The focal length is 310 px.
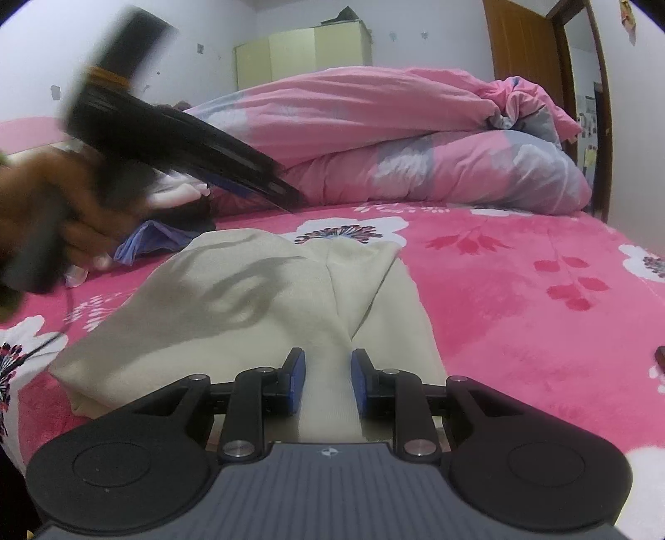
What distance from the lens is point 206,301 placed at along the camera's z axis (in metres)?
0.161

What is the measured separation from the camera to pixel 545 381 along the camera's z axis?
155mm

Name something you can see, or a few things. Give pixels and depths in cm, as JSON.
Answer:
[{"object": "garment", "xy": [233, 299], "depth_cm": 16.1}]

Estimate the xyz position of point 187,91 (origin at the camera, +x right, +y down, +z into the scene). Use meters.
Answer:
(-0.953, -1.292, 1.611)

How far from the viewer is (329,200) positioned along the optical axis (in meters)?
0.708

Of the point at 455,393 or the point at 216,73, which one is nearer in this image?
the point at 455,393

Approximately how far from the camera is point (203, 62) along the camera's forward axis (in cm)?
168.1

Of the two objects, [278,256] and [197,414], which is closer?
[197,414]

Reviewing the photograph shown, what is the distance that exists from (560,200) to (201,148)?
764 millimetres

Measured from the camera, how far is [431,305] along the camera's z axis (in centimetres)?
27.1

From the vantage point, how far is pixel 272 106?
1.898ft

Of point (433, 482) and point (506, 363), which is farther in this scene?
point (506, 363)

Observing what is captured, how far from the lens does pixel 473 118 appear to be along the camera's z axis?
622 mm

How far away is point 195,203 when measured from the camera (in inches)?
21.43

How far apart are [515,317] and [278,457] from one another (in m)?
0.249

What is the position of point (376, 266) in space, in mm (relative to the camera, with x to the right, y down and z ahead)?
(31, -13, 206)

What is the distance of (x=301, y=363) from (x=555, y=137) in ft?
3.157

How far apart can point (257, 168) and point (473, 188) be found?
60.3cm
